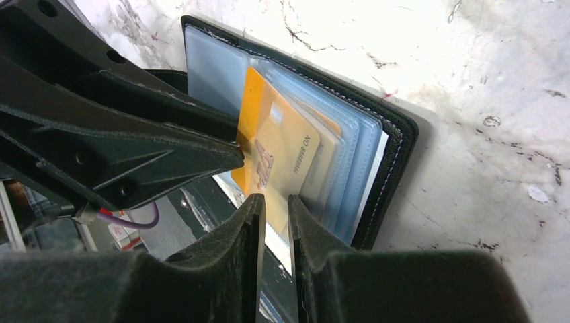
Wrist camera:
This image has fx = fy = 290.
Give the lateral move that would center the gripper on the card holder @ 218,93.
left by 3.5 centimetres
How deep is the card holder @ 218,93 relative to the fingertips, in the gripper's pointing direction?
5.9 centimetres
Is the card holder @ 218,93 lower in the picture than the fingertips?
no
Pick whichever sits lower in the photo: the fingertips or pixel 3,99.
the fingertips
